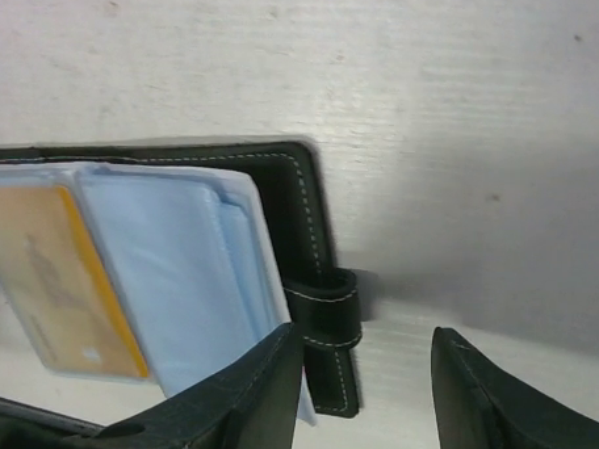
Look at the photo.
Is the gold credit card at (29,231) in the direction the gripper goes when it moves left in the camera image?
yes
In which direction, right or left, would the gold credit card at (29,231) travel across the frame if it were brought toward the middle?
right
